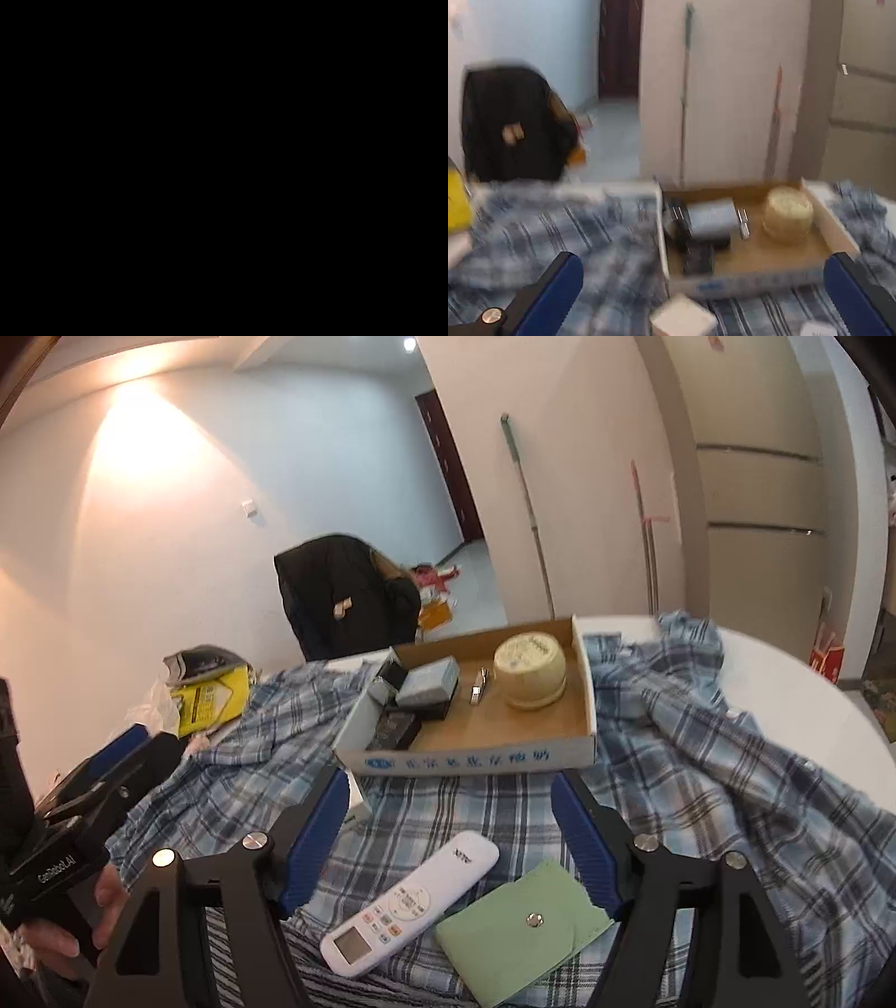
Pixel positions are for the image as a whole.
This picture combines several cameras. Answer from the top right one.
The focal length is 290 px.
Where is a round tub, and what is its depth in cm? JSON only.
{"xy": [787, 215], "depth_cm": 37.6}
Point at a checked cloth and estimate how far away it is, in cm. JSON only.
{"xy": [591, 243], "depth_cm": 35.9}
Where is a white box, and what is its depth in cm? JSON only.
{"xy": [683, 322], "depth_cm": 24.7}
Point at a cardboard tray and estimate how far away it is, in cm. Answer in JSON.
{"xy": [751, 276], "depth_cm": 29.2}
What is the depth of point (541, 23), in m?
2.291
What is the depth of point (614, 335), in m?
0.238
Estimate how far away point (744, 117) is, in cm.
169.5
